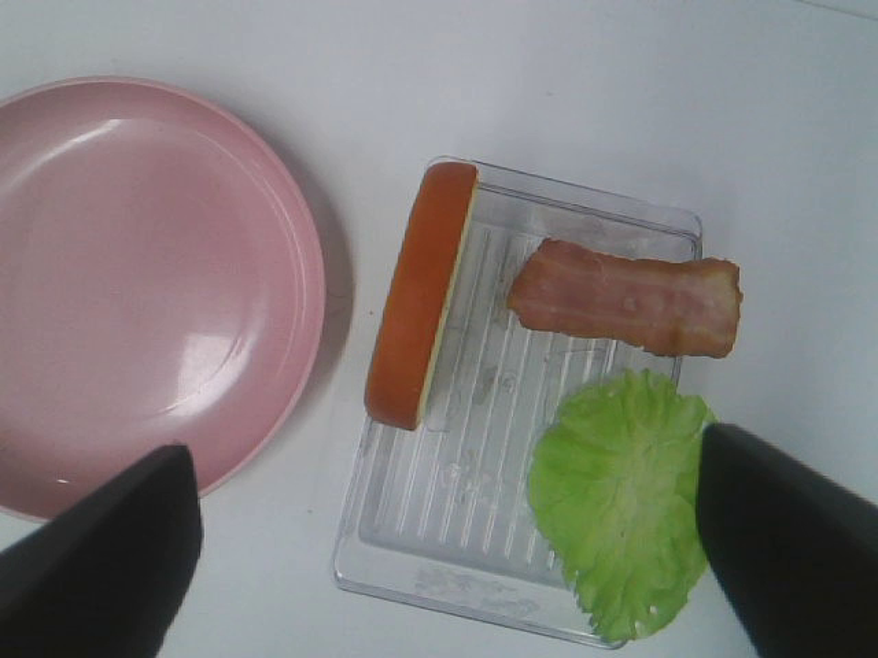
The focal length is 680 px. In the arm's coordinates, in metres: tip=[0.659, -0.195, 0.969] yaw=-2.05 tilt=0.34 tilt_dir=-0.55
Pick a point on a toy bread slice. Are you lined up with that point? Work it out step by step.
Toy bread slice: at (419, 295)
Where the gripper would land: (424, 393)
Error right in the picture ≈ -0.002 m
Error up in the picture ≈ 0.033 m
Picture right, in the arm's axes = (cos(yaw), sin(yaw)) = (cos(-2.05), sin(-2.05)) = (-0.461, -0.887)
Picture up, in the arm's axes = (-sin(yaw), cos(yaw)) = (0.887, -0.461)
Move = error right × picture right + error up × picture up = -0.002 × (-0.461, -0.887) + 0.033 × (0.887, -0.461) = (0.030, -0.013) m
Target = tip + move = (0.659, -0.195) + (0.030, -0.013) = (0.689, -0.208) m
Distance to move = √(0.030² + (-0.013)²) = 0.033 m
Lined up (within 0.02 m)? 0.033 ≥ 0.02, so no
